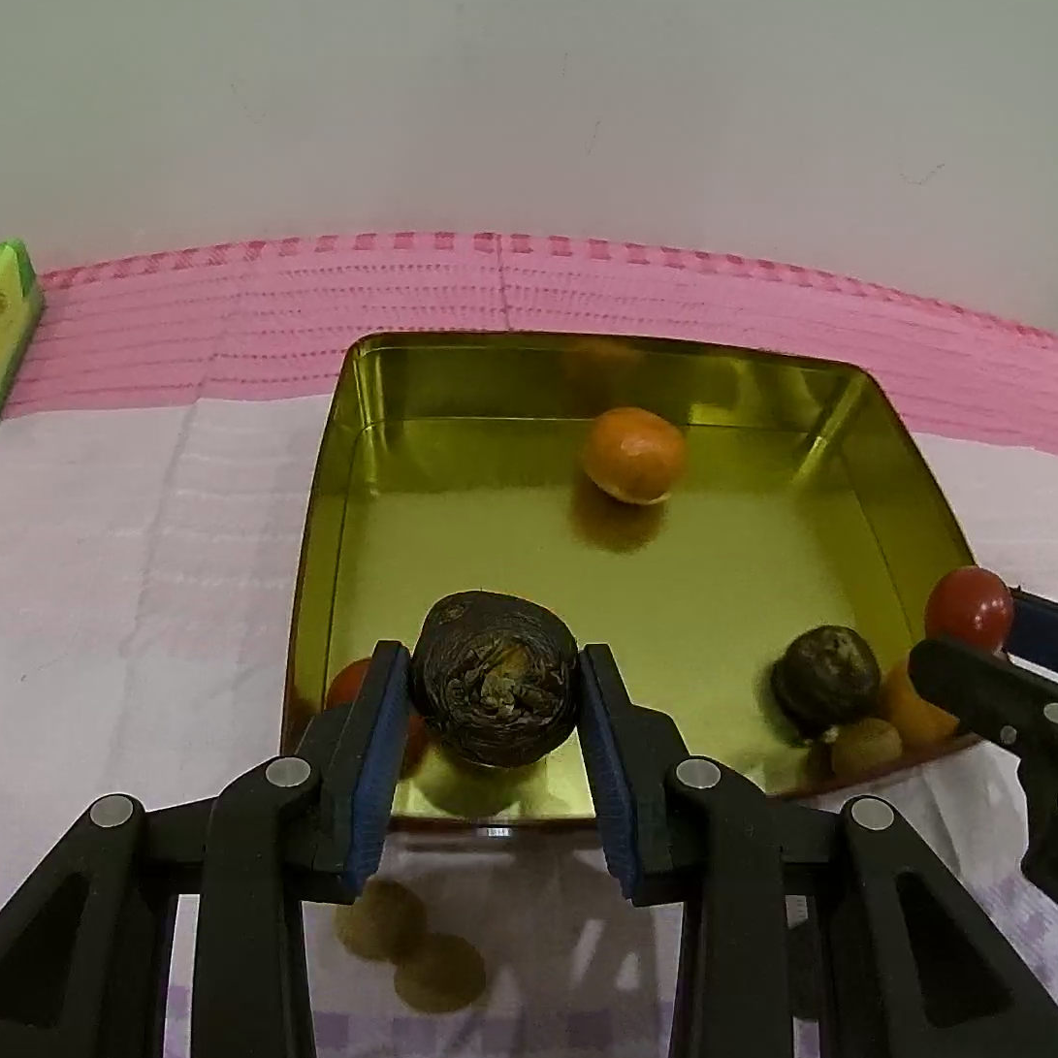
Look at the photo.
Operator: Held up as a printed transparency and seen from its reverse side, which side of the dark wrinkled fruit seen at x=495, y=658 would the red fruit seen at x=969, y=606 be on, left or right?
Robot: left
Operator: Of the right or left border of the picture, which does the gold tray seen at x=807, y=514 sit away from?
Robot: left
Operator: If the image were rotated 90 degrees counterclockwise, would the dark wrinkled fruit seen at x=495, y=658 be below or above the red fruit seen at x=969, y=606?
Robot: below
